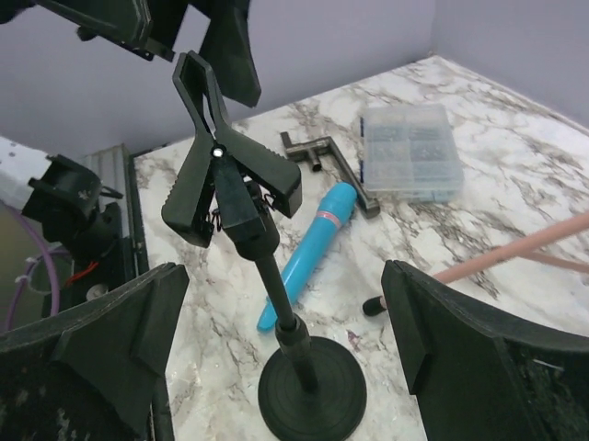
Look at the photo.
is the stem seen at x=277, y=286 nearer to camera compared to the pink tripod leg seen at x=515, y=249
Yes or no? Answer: yes
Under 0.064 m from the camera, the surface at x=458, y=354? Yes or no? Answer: no
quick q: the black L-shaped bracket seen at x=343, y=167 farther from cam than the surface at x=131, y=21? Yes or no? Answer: yes
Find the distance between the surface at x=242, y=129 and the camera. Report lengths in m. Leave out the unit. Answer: 0.724
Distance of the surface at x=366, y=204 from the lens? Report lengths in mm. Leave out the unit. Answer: 505
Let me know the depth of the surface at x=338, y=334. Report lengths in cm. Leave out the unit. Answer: 40.6
